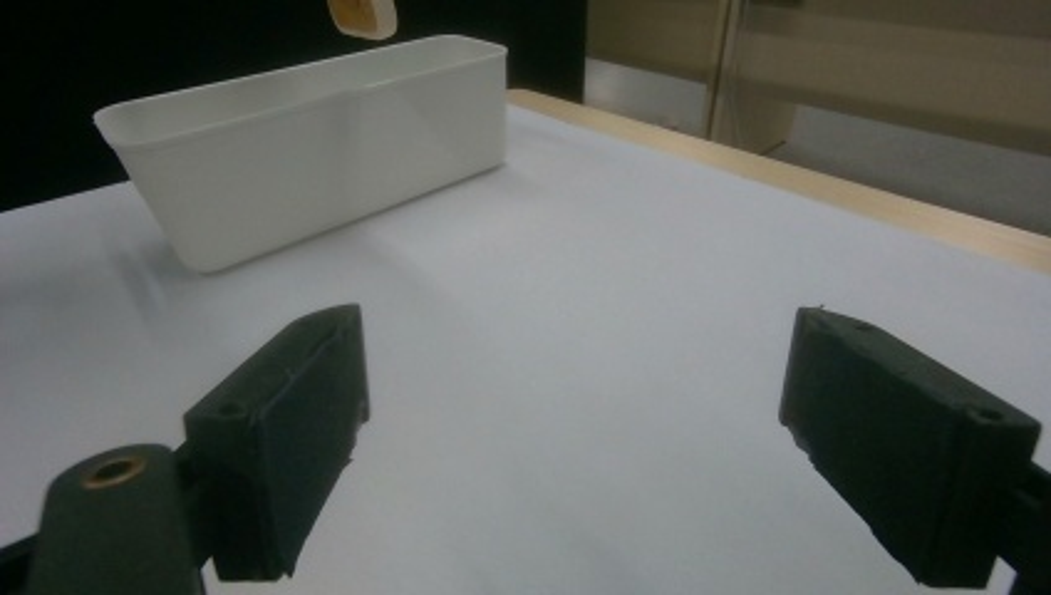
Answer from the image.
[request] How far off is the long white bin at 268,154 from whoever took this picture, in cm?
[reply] 33.9
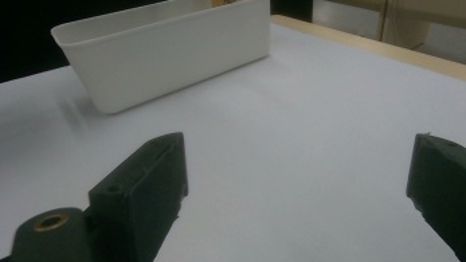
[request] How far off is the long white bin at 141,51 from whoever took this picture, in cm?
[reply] 34.3
